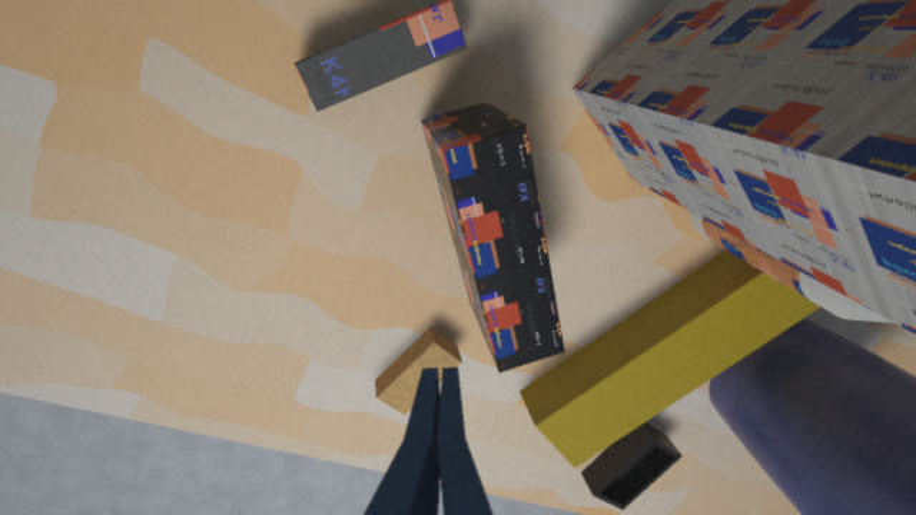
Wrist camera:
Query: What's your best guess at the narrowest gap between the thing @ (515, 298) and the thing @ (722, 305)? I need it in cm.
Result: 8.1 cm
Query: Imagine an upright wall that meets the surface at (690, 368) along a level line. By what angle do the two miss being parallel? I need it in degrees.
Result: 90 degrees
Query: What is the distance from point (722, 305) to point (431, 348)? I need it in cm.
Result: 20.9 cm
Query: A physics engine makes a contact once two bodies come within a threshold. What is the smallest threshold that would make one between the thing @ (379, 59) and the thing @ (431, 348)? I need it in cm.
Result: 16.8 cm
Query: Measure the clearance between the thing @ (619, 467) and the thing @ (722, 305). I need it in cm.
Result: 4.3 cm
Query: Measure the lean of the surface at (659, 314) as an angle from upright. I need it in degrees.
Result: 0 degrees
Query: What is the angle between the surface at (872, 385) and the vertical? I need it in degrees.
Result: 2 degrees
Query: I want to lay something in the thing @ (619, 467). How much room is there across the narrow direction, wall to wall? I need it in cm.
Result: 3.4 cm
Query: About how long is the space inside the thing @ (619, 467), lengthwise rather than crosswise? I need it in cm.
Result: 6.7 cm
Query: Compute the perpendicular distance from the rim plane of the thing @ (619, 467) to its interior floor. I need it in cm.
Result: 2.0 cm
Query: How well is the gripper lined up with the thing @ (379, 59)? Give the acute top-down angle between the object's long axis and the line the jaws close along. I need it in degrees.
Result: 18 degrees
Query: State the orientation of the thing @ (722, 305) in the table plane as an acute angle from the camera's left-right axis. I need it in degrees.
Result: 35 degrees
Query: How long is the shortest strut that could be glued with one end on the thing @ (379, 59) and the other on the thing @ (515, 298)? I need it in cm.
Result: 3.0 cm
